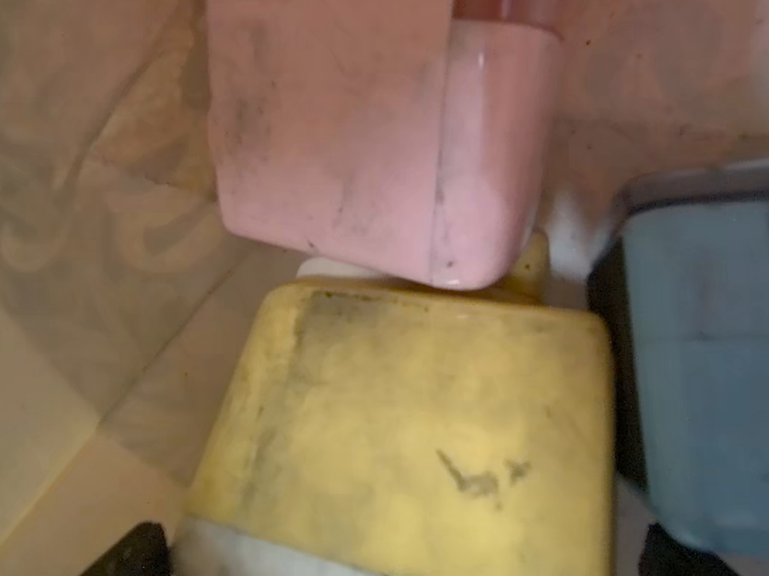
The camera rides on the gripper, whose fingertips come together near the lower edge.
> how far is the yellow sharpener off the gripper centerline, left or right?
Left 0.3cm.
